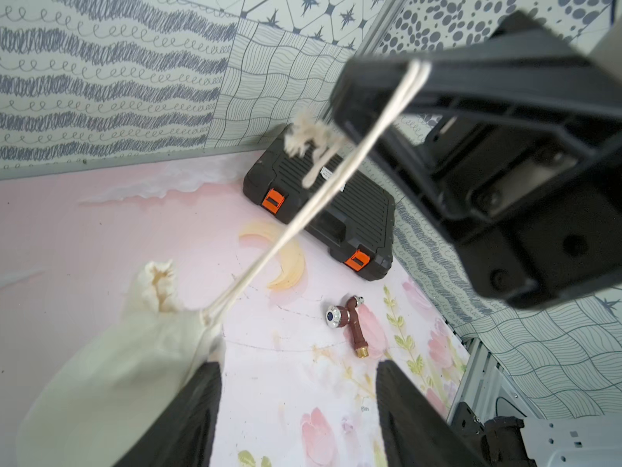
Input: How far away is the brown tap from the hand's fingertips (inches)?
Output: 16.4 inches
